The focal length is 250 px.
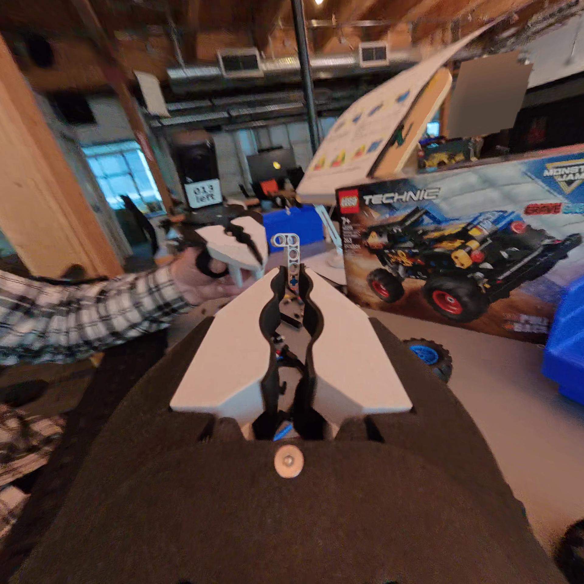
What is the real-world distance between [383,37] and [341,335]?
7.291 metres

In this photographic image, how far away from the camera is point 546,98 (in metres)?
0.887

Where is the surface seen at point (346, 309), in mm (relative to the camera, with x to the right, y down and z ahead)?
(22, 7, 98)

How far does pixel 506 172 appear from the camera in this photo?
8.87 inches

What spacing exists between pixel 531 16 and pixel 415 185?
7.866 meters

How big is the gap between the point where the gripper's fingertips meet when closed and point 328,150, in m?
0.550

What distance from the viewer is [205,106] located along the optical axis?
16.344 feet

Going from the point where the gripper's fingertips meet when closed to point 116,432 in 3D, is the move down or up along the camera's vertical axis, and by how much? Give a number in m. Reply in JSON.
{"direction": "down", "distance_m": 0.048}

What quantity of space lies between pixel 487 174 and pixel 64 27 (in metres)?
5.484

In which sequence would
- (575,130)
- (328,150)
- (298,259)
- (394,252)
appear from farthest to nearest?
(575,130) → (328,150) → (394,252) → (298,259)

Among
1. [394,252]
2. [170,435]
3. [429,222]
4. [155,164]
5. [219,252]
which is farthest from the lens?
[155,164]

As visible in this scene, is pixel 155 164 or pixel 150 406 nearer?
pixel 150 406

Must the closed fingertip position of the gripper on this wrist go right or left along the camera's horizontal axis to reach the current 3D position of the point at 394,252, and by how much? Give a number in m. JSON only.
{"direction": "right", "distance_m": 0.138}

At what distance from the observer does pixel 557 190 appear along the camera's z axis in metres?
0.210

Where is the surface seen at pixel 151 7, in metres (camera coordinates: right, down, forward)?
(-1.855, -3.756, 3.231)

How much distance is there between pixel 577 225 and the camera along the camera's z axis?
0.692 ft

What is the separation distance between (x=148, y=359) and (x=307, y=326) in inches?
13.02

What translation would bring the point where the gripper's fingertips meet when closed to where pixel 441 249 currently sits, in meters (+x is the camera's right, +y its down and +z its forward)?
(0.177, -0.036, 0.137)

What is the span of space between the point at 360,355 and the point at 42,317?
47.8cm

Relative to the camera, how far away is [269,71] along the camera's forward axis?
13.737 ft

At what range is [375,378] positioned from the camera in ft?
0.233

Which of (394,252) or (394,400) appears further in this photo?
(394,252)

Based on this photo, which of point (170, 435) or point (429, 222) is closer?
point (170, 435)

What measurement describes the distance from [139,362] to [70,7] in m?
5.027

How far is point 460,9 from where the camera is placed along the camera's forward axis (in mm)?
4420

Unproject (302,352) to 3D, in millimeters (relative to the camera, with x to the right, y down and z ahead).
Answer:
(14, 84, 336)

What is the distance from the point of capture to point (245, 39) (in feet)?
13.918
